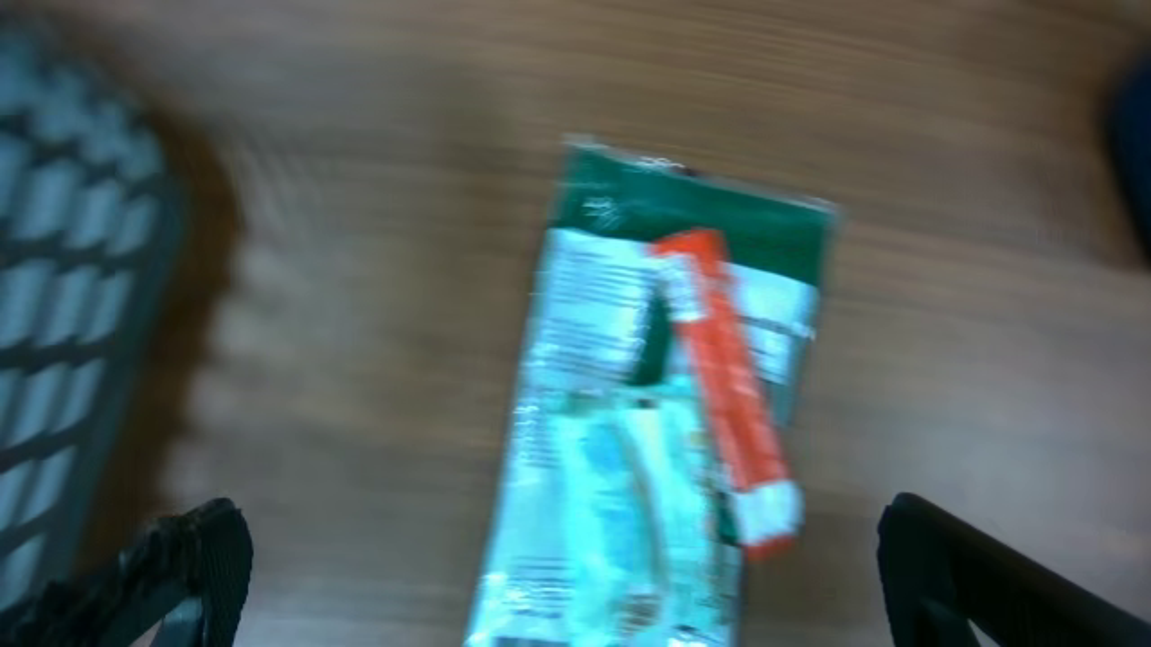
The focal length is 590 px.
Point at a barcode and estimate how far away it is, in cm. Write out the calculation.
Location: (677, 272)
Edges: (672, 254), (693, 321)
Apparent span = √((693 − 672)² + (321 − 254)²) = 70 px
Physical span ≈ 3.3 cm
Distance = focal length × physical span ÷ apparent span = 590 × 3.3 ÷ 70 = 27.8 cm
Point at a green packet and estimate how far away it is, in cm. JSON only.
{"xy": [601, 358], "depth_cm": 28.2}
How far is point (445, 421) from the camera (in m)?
0.291
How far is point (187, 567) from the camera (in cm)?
8.0
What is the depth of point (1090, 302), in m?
0.316
